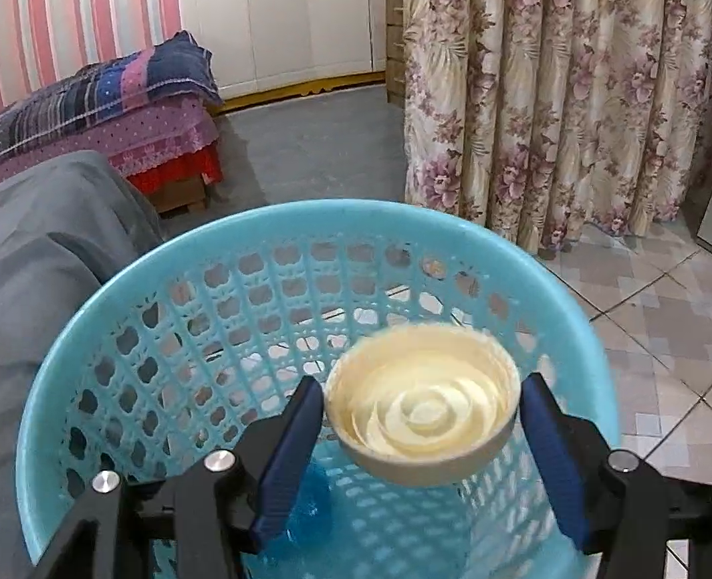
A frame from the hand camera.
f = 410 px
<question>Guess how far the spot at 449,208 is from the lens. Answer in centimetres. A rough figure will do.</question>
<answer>77</answer>
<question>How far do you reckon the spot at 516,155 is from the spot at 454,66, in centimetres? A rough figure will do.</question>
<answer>23</answer>
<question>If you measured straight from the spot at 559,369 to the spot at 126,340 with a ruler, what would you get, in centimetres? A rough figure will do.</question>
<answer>22</answer>
